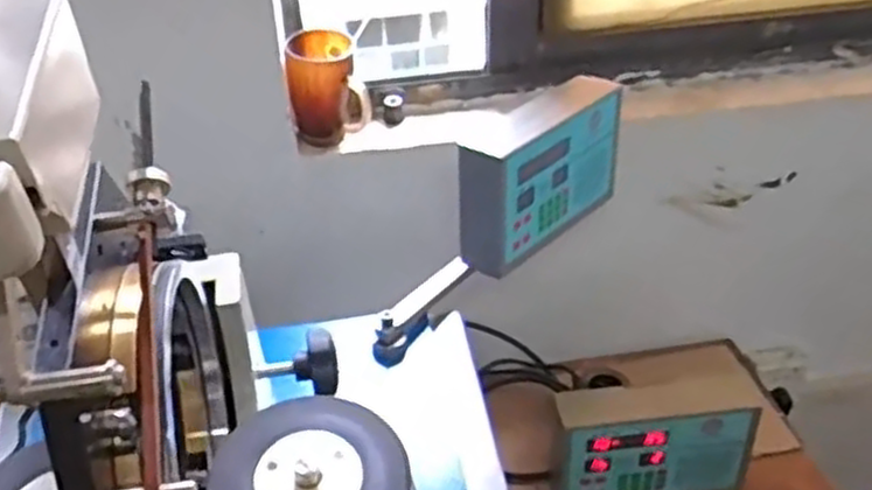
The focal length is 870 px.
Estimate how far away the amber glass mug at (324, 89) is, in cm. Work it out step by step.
Opposite edges: (311, 28), (335, 146)
Physical size ≈ 14.1 cm
Size in pixels = sqrt((335 - 311)^2 + (146 - 28)^2) = 120 px
Depth = focal length * physical size / size in pixels = 870 * 14.1 / 120 = 102.2 cm
